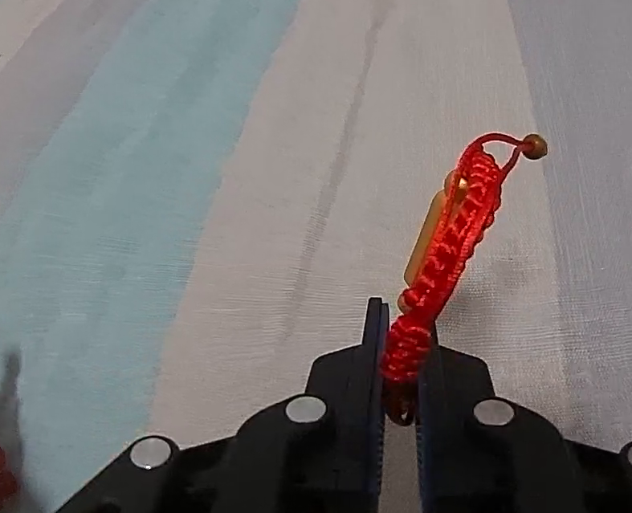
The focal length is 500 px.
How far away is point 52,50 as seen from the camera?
0.364m

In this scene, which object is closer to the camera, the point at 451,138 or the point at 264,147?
the point at 451,138

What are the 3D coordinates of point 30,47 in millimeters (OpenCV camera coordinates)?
(-282, -182, 384)

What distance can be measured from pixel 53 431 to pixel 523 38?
0.314 meters

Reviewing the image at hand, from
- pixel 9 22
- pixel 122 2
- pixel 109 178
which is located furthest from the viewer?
pixel 9 22

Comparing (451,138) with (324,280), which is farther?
(451,138)

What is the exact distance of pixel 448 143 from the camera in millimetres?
214

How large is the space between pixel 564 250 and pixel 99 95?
0.296 meters

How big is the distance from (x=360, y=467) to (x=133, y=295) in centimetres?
16.8

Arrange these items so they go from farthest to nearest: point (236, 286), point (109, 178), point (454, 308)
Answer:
point (109, 178)
point (236, 286)
point (454, 308)

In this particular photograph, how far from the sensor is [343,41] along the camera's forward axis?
0.275 meters

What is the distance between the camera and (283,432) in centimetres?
7.0

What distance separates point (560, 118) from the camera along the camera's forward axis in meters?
0.208

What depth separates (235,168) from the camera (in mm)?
236

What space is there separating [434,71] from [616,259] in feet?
0.455

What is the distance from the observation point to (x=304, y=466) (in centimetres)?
6.9

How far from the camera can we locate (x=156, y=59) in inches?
12.19

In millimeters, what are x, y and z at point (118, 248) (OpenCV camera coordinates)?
(-96, -2, 226)

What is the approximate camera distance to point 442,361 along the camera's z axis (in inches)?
3.45

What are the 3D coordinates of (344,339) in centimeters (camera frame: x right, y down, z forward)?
(1.0, 3.0, 17.8)

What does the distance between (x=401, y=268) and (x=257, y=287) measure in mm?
57

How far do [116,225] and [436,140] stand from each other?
0.529ft

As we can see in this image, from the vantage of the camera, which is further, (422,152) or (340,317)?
(422,152)
